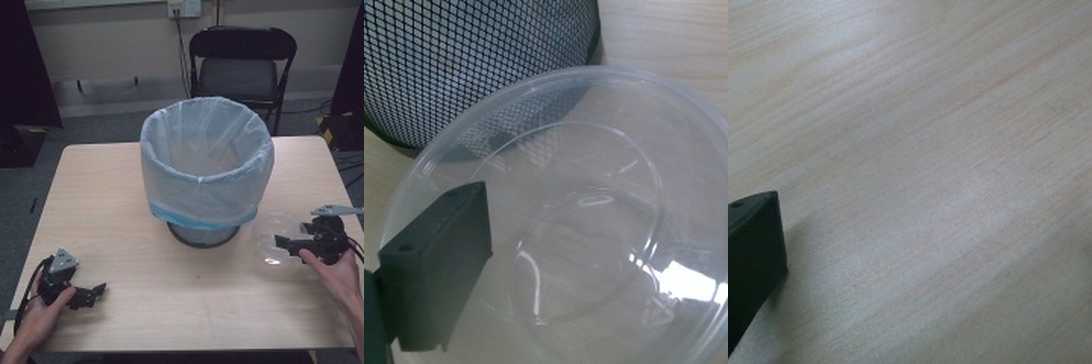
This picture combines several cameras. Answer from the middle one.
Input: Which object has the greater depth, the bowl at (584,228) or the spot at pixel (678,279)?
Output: The bowl at (584,228), it's more distant.
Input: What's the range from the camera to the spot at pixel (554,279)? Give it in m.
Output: 0.162 metres from the camera.
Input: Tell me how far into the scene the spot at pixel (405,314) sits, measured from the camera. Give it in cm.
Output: Depth: 7.1 centimetres.
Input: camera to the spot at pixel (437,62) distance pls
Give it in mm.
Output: 174 millimetres.
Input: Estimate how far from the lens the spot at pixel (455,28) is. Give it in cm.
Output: The spot at pixel (455,28) sits about 16.3 centimetres away.
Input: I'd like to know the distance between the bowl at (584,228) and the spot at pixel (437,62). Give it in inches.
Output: My estimate is 4.4 inches.
